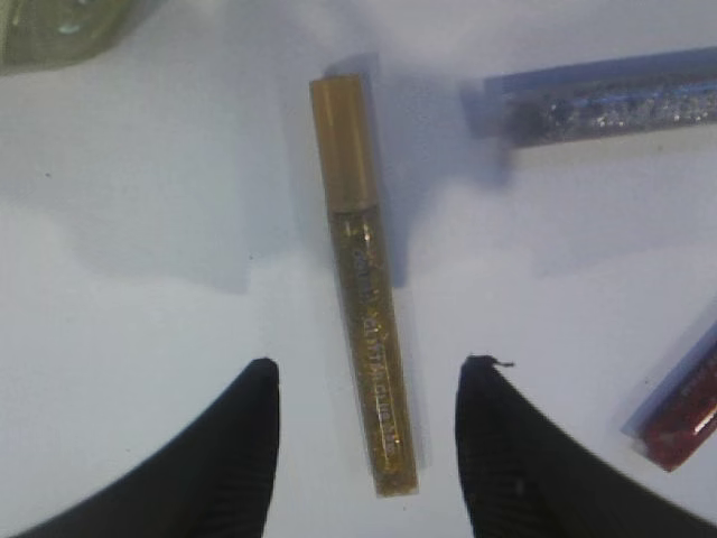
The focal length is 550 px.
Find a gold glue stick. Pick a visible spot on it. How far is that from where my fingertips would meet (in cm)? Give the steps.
Where the fingertips would meet: pixel (369, 395), depth ≈ 12.0 cm
Gold glue stick: pixel (364, 291), depth ≈ 15.0 cm
Ahead = object depth - fingertip depth = 15.0 - 12.0 = 3.0 cm
Right of the fingertips ≈ -0.1 cm
Down from the fingertips ≈ -2.0 cm
Distance = √(ahead² + right² + down²) = √(3.0² + (-0.1)² + (-2.0)²) = 3.6 cm
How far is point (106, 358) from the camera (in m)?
0.166
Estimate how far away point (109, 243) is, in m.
0.153
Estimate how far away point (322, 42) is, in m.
0.137
